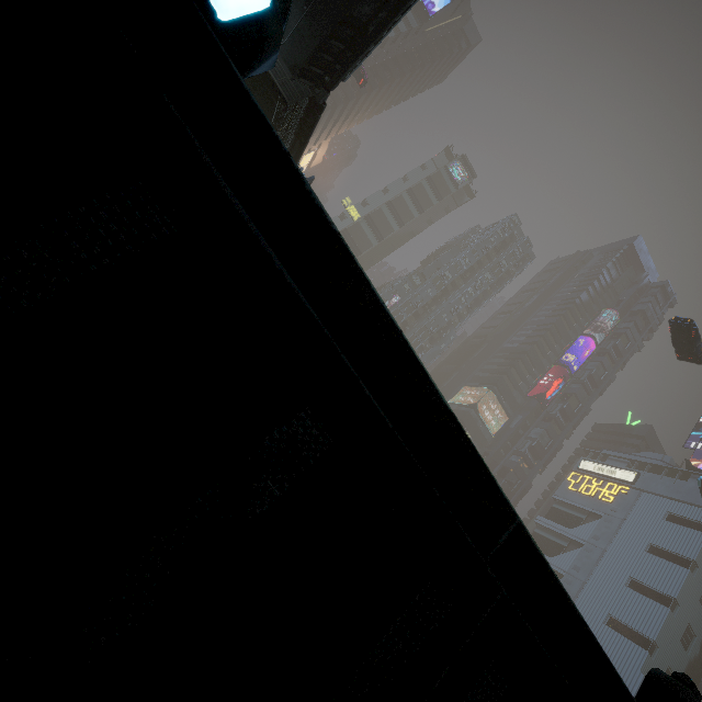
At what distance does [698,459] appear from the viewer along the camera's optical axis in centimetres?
5581

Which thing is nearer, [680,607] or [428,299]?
[680,607]

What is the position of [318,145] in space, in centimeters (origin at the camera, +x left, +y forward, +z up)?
(719, 7800, 4570)

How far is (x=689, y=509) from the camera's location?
5075 cm

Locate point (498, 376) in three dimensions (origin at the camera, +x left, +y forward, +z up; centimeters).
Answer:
(-3299, 7850, -576)

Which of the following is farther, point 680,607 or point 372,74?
point 372,74

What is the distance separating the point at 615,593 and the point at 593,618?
448cm

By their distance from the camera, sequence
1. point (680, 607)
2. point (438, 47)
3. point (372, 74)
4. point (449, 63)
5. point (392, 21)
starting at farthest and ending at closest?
point (449, 63)
point (438, 47)
point (372, 74)
point (680, 607)
point (392, 21)

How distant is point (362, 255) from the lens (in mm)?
66750

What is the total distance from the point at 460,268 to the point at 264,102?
6675cm

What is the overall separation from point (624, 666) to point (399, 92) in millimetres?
101618

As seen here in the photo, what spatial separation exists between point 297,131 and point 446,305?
62292 millimetres

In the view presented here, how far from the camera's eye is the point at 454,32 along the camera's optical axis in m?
74.9

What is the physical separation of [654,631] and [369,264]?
220 ft

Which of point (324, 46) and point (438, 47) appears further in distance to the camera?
point (438, 47)

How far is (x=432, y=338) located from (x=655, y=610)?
4922 cm

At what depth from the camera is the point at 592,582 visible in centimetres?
4991

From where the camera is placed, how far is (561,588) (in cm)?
198

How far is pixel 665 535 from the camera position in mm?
49719

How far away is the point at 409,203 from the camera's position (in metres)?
71.9

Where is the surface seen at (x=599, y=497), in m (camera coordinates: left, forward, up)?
(-42.23, 59.66, -24.89)

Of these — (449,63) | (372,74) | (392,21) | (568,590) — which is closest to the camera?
(392,21)

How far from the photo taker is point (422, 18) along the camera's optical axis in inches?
2522
